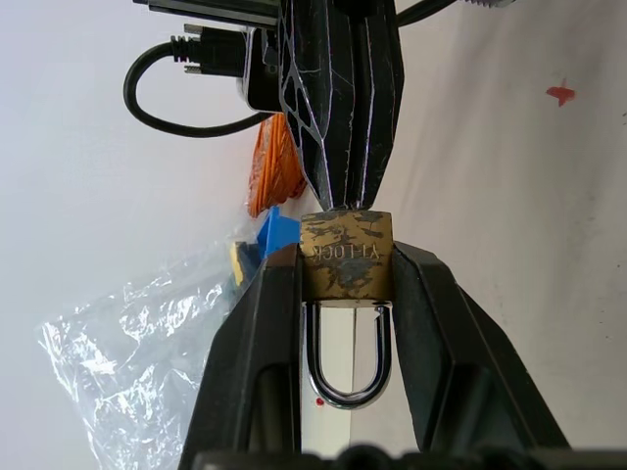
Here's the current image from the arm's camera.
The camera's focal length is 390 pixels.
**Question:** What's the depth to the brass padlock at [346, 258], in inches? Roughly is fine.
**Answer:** 4 in

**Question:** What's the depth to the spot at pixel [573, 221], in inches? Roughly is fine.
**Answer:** 5 in

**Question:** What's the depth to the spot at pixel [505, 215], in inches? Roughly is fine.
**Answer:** 7 in

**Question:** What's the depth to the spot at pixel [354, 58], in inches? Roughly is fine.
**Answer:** 4 in

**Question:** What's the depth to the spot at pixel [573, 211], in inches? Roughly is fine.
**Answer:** 5 in

